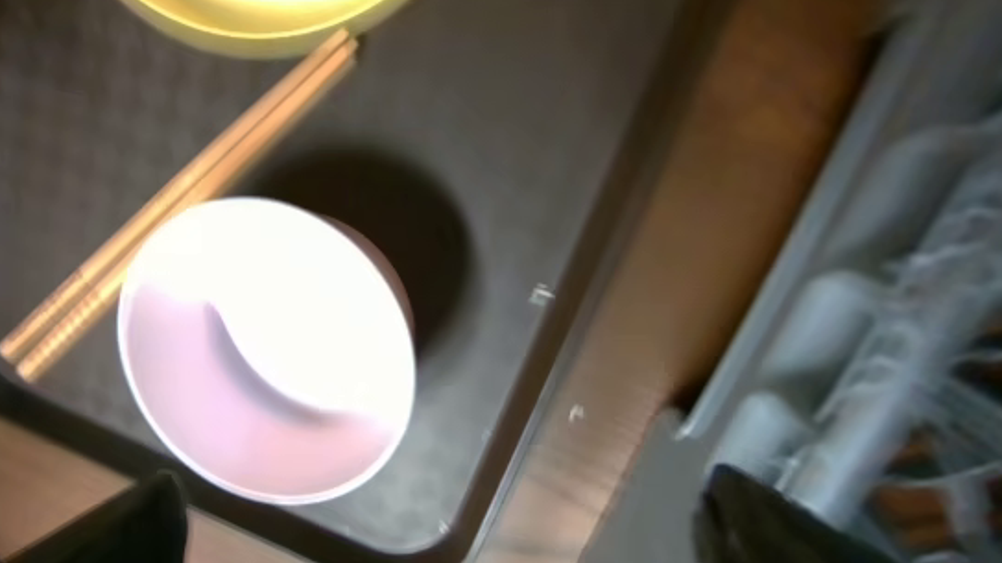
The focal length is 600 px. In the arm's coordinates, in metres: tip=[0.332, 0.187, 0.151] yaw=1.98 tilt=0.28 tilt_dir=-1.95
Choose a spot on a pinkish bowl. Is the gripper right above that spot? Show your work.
Pinkish bowl: pixel (272, 349)
Going straight down, the gripper lands at: (510, 300)
Offset right in the picture ≈ -0.107 m
Offset up in the picture ≈ -0.029 m
Picture right, in the arm's axes = (cos(yaw), sin(yaw)) = (cos(1.98), sin(1.98)) = (-0.398, 0.917)
Picture up, in the arm's axes = (-sin(yaw), cos(yaw)) = (-0.917, -0.398)
Move = offset right * picture right + offset up * picture up = -0.107 * (-0.398, 0.917) + (-0.029) * (-0.917, -0.398) = (0.069, -0.087) m
Goal = tip + move = (0.332, 0.187) + (0.069, -0.087) = (0.401, 0.100) m
Distance to move = sqrt(0.069^2 + (-0.087)^2) = 0.111 m
Lined up (within 0.02 m)? 0.111 >= 0.02, so no
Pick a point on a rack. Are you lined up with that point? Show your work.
Rack: pixel (881, 342)
Going straight down, the gripper lands at: (510, 300)
Offset right in the picture ≈ 0.098 m
Offset up in the picture ≈ 0.013 m (measured parallel to the ground, though from here the point appears below the landing spot)
Picture right, in the arm's axes = (cos(yaw), sin(yaw)) = (cos(1.98), sin(1.98)) = (-0.398, 0.917)
Picture up, in the arm's axes = (-sin(yaw), cos(yaw)) = (-0.917, -0.398)
Move = offset right * picture right + offset up * picture up = 0.098 * (-0.398, 0.917) + 0.013 * (-0.917, -0.398) = (-0.051, 0.085) m
Goal = tip + move = (0.332, 0.187) + (-0.051, 0.085) = (0.281, 0.272) m
Distance to move = sqrt((-0.051)^2 + 0.085^2) = 0.099 m
Lined up (within 0.02 m)? 0.099 >= 0.02, so no
